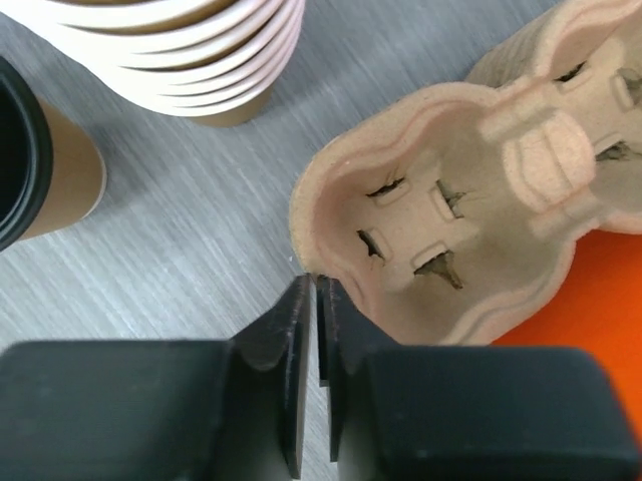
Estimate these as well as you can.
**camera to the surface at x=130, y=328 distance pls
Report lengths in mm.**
241

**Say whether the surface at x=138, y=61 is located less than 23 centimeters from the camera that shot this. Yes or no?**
yes

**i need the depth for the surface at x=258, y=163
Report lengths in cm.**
24.3

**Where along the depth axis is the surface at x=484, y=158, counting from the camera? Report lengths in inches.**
6.7

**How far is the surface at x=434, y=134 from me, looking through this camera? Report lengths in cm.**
16.9

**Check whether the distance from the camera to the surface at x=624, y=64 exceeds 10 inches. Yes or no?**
no

